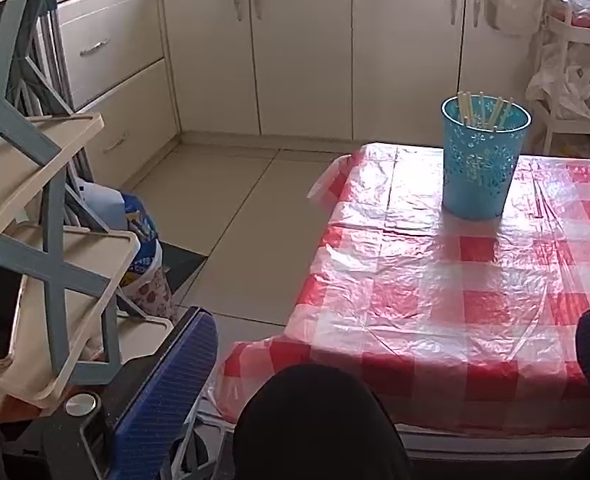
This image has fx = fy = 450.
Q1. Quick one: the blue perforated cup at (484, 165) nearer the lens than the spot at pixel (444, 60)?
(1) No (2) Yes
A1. 2

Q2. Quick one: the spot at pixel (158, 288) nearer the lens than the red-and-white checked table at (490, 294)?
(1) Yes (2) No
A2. 2

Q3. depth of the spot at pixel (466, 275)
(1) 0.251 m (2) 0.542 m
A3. 2

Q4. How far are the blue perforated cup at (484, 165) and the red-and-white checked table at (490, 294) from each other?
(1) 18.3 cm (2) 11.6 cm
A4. 1

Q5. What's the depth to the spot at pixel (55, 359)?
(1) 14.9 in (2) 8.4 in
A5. 1

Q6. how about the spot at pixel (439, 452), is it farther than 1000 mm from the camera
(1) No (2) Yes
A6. 1

